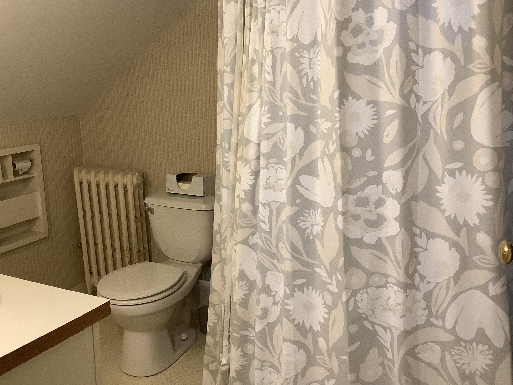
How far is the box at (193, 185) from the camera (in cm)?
276.8
